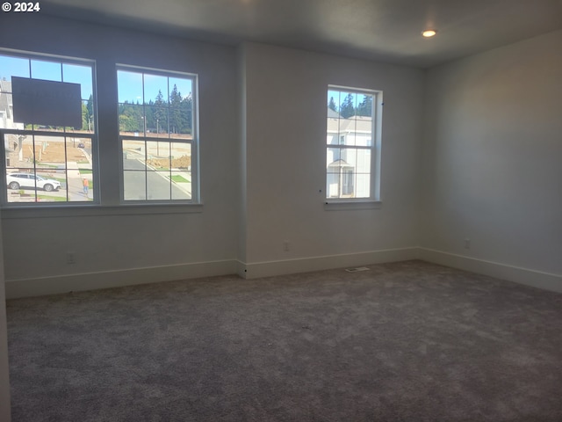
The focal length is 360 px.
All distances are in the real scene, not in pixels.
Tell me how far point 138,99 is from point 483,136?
434 cm

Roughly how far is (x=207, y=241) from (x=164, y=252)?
0.53 meters

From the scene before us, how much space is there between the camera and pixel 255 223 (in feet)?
14.8

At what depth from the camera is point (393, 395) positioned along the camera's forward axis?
209cm

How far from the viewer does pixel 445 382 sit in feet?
7.30

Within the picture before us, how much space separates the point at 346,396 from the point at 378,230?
3.59 m

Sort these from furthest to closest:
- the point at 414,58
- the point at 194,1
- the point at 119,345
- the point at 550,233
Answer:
the point at 414,58, the point at 550,233, the point at 194,1, the point at 119,345

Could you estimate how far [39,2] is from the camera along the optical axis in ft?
11.0

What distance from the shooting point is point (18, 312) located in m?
3.30

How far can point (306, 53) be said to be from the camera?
4.66 metres

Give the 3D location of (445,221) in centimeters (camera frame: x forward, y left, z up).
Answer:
(531, -241, -16)

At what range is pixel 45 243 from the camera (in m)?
3.79

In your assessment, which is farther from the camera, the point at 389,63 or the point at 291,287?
the point at 389,63

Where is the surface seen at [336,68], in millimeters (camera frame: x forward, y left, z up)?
(4883, -751, 1921)

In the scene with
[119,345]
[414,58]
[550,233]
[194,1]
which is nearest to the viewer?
[119,345]

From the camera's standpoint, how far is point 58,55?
3.73 m

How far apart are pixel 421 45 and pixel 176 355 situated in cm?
435

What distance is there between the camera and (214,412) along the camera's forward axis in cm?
193

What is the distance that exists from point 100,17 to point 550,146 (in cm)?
501

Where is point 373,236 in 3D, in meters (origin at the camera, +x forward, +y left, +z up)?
(5.38, -1.37, -0.38)

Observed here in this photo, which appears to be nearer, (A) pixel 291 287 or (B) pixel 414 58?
(A) pixel 291 287

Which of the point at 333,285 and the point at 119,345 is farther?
the point at 333,285

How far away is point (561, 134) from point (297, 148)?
2.95 metres
